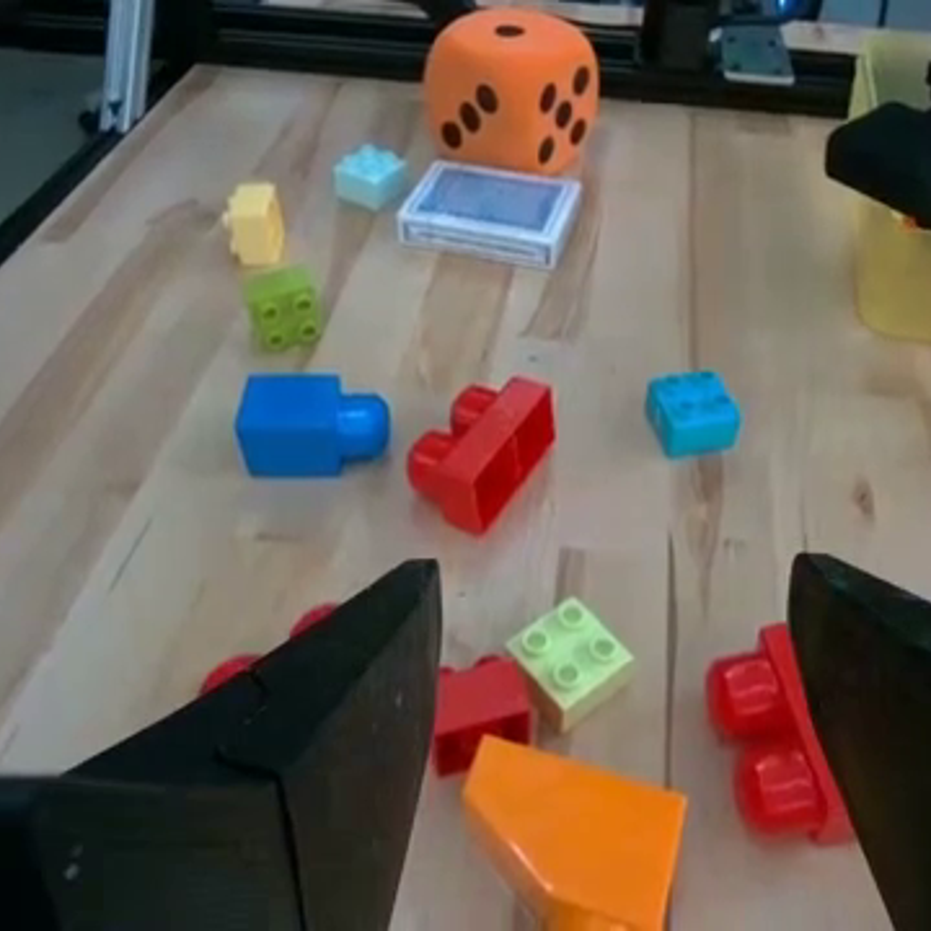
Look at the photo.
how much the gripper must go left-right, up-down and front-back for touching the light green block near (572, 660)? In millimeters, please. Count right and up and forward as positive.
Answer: [-4, -106, +145]
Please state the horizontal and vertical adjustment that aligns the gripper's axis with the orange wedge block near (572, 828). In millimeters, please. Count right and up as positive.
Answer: [-5, -122]
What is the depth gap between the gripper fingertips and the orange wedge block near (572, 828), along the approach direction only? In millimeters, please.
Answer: 86
